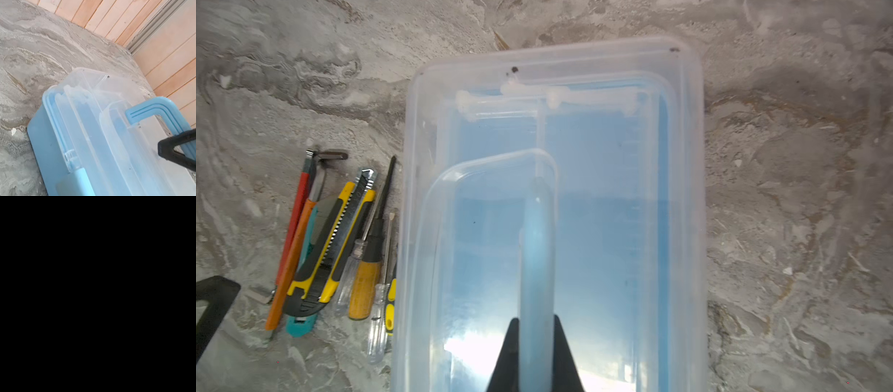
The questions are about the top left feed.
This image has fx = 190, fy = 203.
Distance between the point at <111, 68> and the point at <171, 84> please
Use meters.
0.320
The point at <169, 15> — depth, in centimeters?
85.5
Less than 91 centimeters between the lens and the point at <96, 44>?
Yep.
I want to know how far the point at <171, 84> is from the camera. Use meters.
0.843
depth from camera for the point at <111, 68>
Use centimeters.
64.8
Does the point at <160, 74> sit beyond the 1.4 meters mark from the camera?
Nope.
